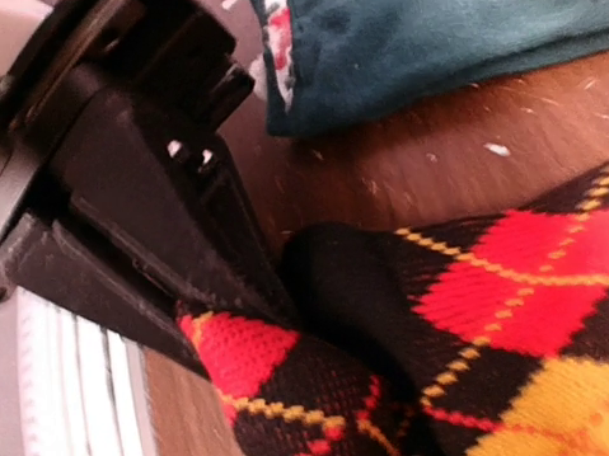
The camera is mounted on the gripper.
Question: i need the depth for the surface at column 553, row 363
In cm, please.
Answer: Approximately 6.9 cm.

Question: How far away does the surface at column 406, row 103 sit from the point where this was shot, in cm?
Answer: The surface at column 406, row 103 sits about 12.2 cm away.

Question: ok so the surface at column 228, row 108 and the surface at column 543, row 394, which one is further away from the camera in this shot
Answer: It would be the surface at column 228, row 108.

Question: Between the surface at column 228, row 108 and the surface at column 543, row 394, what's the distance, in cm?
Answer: ~11.4 cm

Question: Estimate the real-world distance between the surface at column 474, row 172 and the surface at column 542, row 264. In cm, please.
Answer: ~4.0 cm

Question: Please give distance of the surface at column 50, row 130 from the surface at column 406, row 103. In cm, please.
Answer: Best guess: 9.5 cm.

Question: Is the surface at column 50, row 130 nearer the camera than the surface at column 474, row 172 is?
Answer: yes

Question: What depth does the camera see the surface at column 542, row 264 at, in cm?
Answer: Maybe 7.9 cm.

